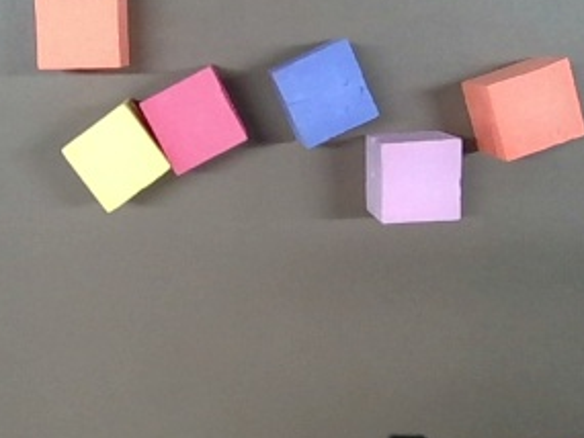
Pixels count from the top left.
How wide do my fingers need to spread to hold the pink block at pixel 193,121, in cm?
around 6.2 cm
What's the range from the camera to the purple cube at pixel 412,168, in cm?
around 58.8 cm
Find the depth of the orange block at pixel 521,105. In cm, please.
around 58.0 cm
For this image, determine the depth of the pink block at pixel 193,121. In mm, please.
around 583 mm
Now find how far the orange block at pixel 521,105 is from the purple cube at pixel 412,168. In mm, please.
around 91 mm
